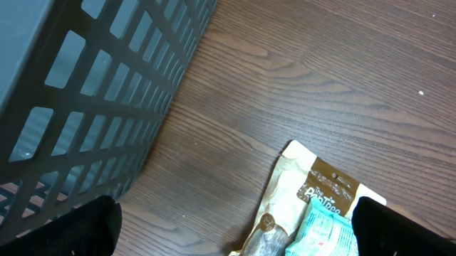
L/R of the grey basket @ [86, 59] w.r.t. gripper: Left
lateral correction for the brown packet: Right: 10.5 centimeters
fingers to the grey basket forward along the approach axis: 4.7 centimeters
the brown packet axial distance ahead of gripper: 17.8 centimeters
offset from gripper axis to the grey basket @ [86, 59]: Left: 7.0 centimeters; up: 5.3 centimeters
